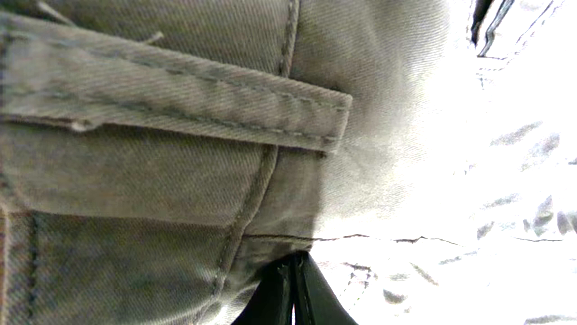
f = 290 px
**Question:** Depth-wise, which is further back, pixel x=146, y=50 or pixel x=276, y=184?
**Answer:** pixel x=276, y=184

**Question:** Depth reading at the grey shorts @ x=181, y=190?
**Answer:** 0.063 m

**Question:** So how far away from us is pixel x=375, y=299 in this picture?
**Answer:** 0.118 m

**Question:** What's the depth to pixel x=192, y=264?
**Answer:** 0.072 m

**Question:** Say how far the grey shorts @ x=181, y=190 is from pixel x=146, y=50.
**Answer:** 0.029 m

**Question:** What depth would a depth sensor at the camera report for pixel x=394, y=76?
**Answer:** 0.077 m

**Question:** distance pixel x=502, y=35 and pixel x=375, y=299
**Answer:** 0.103 m

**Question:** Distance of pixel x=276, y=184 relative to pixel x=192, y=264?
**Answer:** 0.029 m

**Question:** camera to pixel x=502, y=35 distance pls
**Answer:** 0.086 m

